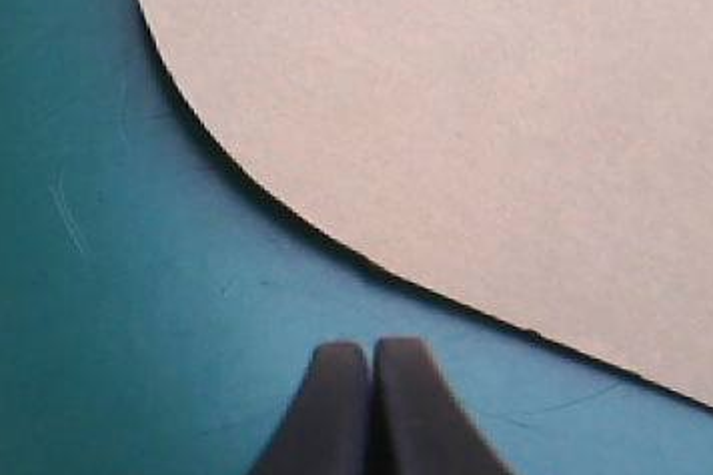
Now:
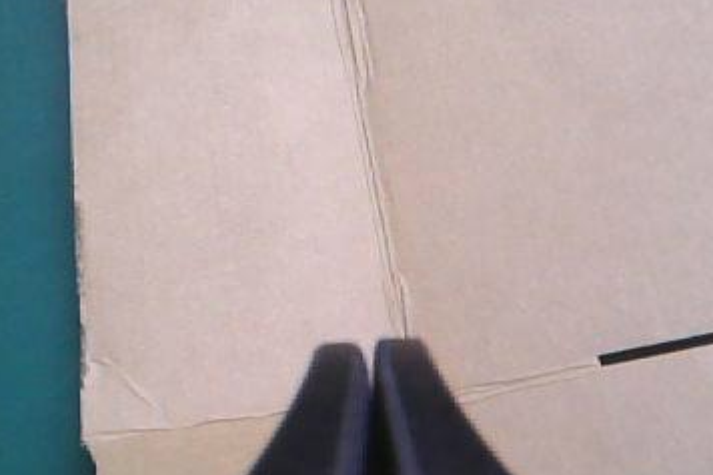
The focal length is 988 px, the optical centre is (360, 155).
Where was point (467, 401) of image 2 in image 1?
[506, 151]
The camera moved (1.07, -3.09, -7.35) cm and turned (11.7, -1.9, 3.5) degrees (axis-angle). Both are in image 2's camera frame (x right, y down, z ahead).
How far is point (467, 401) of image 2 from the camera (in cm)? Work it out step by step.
Match in image 1: (506, 151)
Lens distortion: small
Without the rotation = (506, 151) rotated by (-11.7, 1.9, -3.5) degrees = (549, 346)
Parallax in x = 549 - 467 = 82 px
Pixels from centre = 549 - 360 = 189 px
Depth = (focal length * move right - pixels from centre * move ahead) / parallax = (988 * 1.07 - 189 * (-7.35)) / 82 = (1057.16 - (-1389.15)) / 82 = 2446.31 / 82 = 29.8 cm
